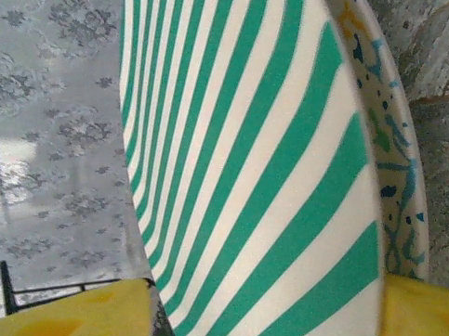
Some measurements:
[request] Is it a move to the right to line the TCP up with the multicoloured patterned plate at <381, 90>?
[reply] Yes
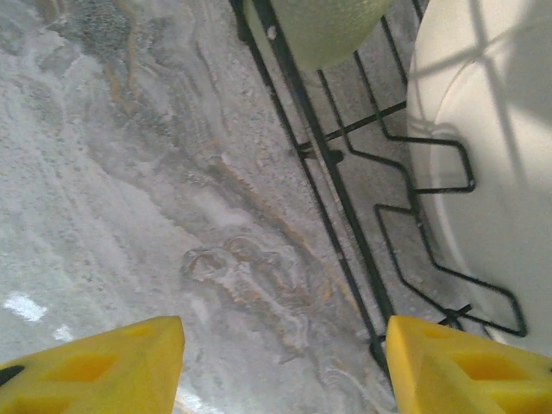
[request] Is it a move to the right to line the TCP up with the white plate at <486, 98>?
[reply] Yes
